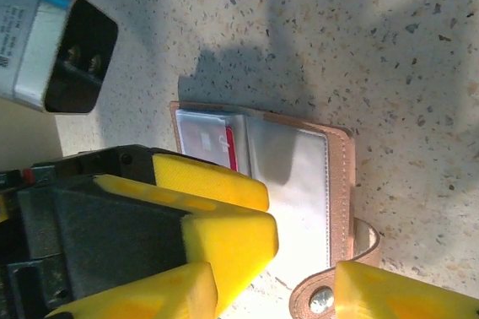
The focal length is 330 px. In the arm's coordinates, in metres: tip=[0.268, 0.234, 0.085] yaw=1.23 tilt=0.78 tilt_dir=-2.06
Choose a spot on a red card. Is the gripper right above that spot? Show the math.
Red card: at (231, 143)
Going straight down, the gripper lands at: (391, 190)
Offset right in the image ≈ -0.088 m
Offset up in the image ≈ 0.006 m
Image right, in the arm's axes = (cos(yaw), sin(yaw)) = (cos(1.23), sin(1.23)) = (0.334, 0.942)
Image up, in the arm's axes = (-sin(yaw), cos(yaw)) = (-0.942, 0.334)
Move = offset right * image right + offset up * image up = -0.088 * (0.334, 0.942) + 0.006 * (-0.942, 0.334) = (-0.035, -0.081) m
New position = tip + move = (0.268, 0.234) + (-0.035, -0.081) = (0.233, 0.153) m
Distance to move = sqrt((-0.035)^2 + (-0.081)^2) = 0.088 m
Lined up (within 0.02 m)? 0.088 >= 0.02, so no
